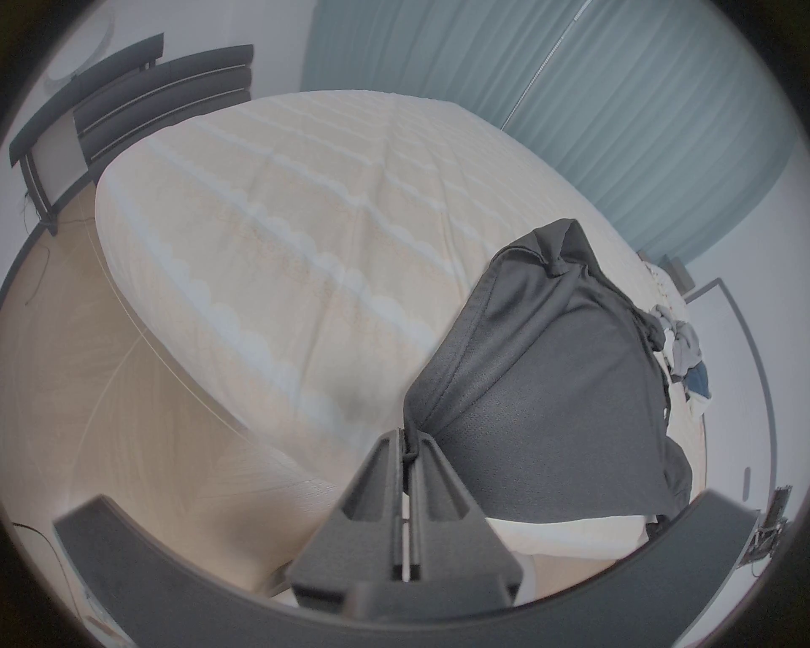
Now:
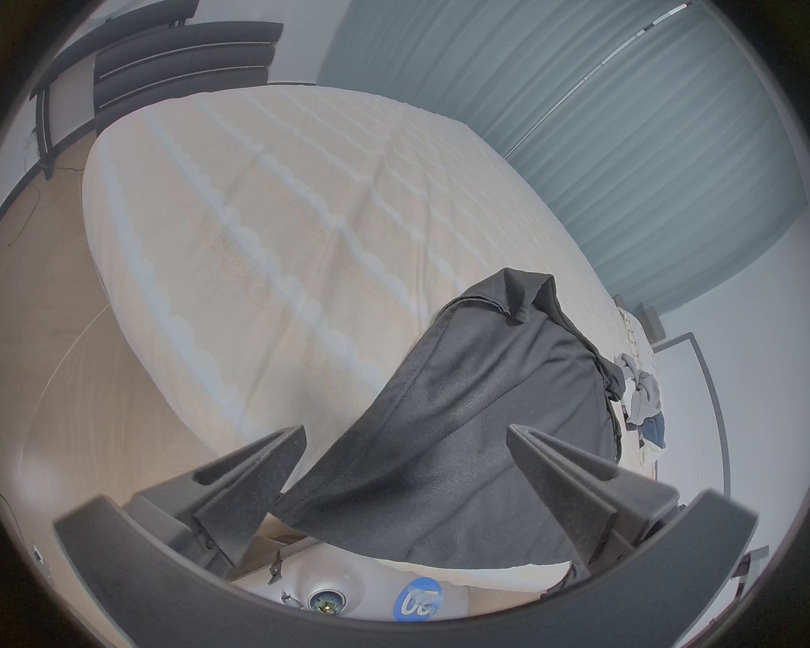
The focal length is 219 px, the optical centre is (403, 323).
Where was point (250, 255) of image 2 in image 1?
[283, 239]
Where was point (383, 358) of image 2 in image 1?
[431, 318]
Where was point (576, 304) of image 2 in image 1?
[602, 259]
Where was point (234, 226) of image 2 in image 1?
[262, 217]
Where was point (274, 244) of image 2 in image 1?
[305, 227]
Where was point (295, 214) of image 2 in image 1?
[318, 199]
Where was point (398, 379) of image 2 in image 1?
[449, 336]
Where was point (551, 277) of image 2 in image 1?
[576, 224]
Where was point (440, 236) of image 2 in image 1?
[459, 204]
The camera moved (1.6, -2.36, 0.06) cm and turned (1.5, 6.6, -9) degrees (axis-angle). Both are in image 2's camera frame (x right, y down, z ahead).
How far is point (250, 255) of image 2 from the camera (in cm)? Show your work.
Same point in image 1: (283, 239)
Lens distortion: too large to triangulate
Depth by eye: about 13.4 cm
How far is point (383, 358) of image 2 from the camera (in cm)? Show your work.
Same point in image 1: (431, 318)
Lens distortion: small
With the camera's turn undone = (431, 318) rotated by (-1.5, -6.6, 9) degrees = (406, 326)
Parallax in y = 326 - 358 = -32 px
Pixels from centre = 326 - 323 = 3 px
Depth = (focal length * move down - pixels from centre * move ahead) / parallax = (219 * (-2.36) - 3 * 0.06) / (-32) = (-516.84 - 0.18) / (-32) = -517.02 / (-32) = 16.2 cm
